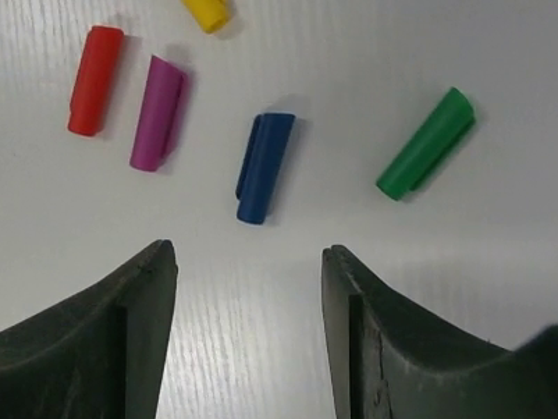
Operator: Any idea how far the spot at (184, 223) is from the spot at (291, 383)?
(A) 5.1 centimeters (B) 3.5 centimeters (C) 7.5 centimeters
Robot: C
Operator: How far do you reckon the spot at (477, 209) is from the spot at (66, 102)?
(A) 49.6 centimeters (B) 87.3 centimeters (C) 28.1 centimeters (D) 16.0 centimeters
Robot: D
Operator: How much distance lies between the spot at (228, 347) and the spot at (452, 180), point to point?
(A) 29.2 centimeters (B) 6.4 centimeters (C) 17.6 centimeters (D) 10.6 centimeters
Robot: D
